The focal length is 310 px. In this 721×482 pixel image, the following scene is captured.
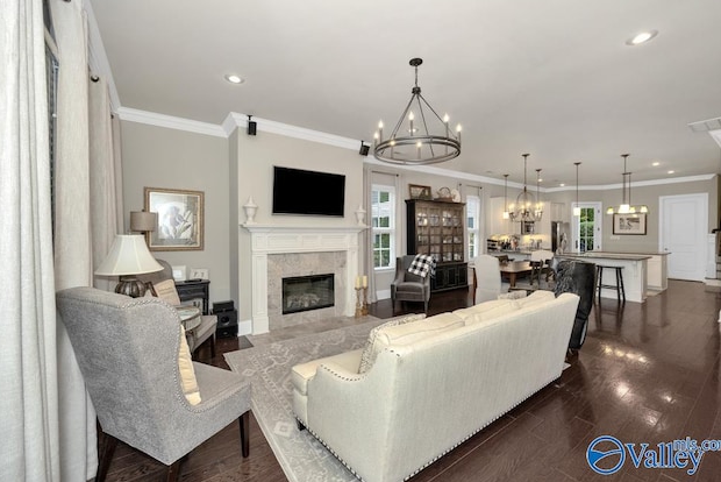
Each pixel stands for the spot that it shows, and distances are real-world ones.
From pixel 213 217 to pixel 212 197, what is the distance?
0.29 meters

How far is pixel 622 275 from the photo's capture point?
623 cm

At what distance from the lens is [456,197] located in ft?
24.7

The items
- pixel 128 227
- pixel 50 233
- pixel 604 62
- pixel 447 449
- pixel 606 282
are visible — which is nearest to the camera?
pixel 50 233

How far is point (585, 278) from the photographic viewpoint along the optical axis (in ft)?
11.3

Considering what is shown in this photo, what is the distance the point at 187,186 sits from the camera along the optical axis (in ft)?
14.3

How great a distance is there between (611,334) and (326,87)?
4788 millimetres

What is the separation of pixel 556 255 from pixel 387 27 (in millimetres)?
6455

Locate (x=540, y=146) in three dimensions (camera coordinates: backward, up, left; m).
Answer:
(-5.45, 1.66, -3.14)

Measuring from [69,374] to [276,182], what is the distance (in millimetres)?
3195

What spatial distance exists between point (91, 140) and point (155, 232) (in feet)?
6.79

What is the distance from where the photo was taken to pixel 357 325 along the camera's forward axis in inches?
182

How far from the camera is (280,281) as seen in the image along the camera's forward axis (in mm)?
4541

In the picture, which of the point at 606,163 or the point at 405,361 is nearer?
the point at 405,361

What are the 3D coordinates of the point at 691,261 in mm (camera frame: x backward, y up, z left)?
(-8498, -549, -8981)

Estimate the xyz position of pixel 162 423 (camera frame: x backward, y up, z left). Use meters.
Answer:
(-1.44, -0.84, 0.92)

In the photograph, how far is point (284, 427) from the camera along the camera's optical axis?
7.27 ft

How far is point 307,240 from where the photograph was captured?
4.75 meters

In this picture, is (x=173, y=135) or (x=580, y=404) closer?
(x=580, y=404)

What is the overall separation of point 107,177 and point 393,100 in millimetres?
2880

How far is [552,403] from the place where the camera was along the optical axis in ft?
8.32

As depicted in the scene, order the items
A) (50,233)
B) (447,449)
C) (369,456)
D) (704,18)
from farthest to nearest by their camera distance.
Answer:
(704,18) → (447,449) → (369,456) → (50,233)

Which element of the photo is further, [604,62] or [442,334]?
[604,62]
